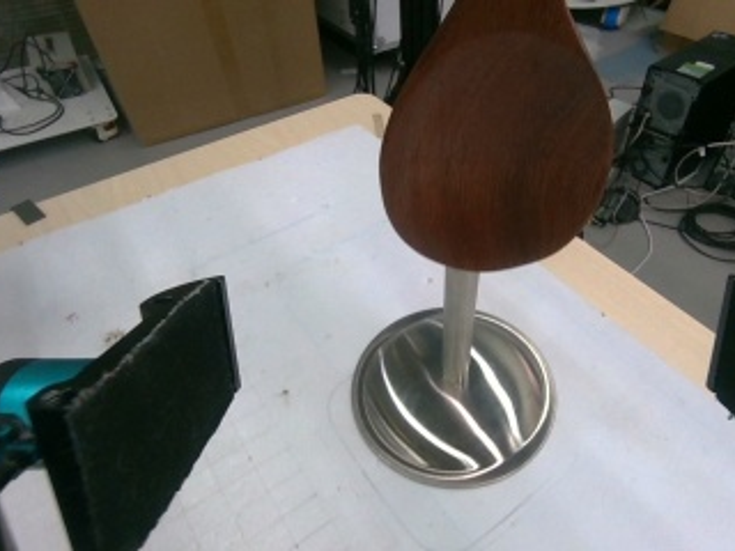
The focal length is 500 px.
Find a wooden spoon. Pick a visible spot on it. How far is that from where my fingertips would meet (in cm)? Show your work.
Where the fingertips would meet: at (456, 313), depth ≈ 11.2 cm
Wooden spoon: at (497, 138), depth ≈ 15.5 cm
Forward = object depth - fingertip depth = 15.5 - 11.2 = 4.3 cm
Right of the fingertips ≈ 1.6 cm
Down from the fingertips ≈ -5.1 cm
Distance = √(forward² + right² + down²) = √(4.3² + 1.6² + (-5.1)²) = 6.9 cm
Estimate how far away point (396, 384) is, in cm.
36.2
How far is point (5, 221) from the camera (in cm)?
53.8
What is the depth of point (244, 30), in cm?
177.6
